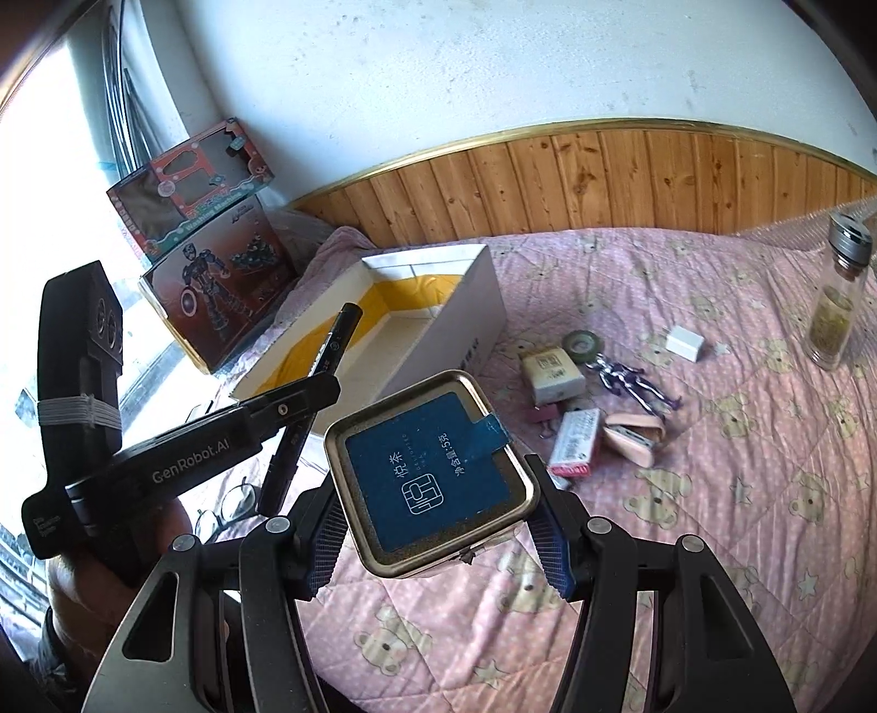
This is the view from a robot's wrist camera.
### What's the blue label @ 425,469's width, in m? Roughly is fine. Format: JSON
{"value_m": 0.04}

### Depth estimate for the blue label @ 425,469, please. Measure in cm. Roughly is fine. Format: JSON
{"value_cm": 8}

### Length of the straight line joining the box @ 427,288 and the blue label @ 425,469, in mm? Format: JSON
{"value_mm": 443}

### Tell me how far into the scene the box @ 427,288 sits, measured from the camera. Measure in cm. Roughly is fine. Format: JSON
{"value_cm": 50}

